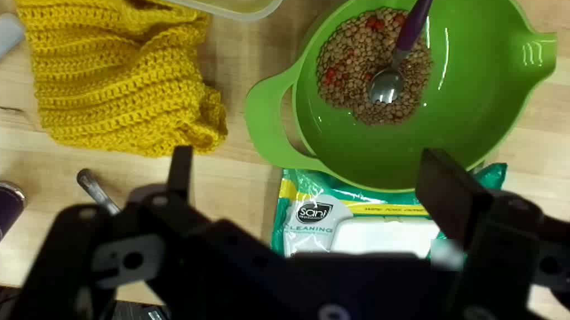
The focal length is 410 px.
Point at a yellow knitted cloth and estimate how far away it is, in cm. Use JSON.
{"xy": [115, 70], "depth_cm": 34.3}
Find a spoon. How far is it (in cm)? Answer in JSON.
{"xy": [414, 24], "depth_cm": 31.5}
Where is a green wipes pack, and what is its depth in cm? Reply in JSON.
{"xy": [360, 229], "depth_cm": 43.1}
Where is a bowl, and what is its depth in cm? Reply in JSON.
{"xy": [479, 65], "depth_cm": 35.8}
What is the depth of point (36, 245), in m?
0.50
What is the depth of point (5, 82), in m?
0.41
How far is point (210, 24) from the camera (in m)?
0.39
